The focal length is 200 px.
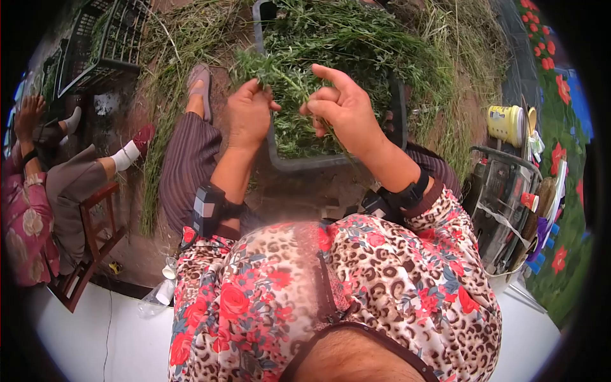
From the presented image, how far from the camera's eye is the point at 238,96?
244 millimetres

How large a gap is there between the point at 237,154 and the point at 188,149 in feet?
0.68

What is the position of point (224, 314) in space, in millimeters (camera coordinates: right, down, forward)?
(-72, 124, 149)

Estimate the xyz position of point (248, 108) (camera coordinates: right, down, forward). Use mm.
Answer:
(-69, -106, 246)

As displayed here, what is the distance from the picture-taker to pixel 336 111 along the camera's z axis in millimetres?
218

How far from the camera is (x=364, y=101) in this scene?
0.21 m

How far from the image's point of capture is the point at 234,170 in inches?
10.29

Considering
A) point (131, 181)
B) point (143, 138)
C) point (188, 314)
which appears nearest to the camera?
point (188, 314)

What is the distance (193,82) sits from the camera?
524 mm

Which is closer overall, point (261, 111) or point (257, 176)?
point (261, 111)

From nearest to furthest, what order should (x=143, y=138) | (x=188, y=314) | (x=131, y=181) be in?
1. (x=188, y=314)
2. (x=143, y=138)
3. (x=131, y=181)

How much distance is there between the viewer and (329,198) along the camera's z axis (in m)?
0.78

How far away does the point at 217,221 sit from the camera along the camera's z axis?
0.25 metres

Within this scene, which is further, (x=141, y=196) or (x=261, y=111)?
(x=141, y=196)

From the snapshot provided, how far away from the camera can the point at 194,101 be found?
511 mm

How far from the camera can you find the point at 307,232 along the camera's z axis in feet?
0.90

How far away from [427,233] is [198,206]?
32.9cm

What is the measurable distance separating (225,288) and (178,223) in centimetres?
17.2

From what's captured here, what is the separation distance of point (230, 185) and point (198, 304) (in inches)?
6.56

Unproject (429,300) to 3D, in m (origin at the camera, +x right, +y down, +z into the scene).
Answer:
(0.132, 0.116, 0.141)

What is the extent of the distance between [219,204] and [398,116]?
1.589ft

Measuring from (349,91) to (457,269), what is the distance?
0.846ft
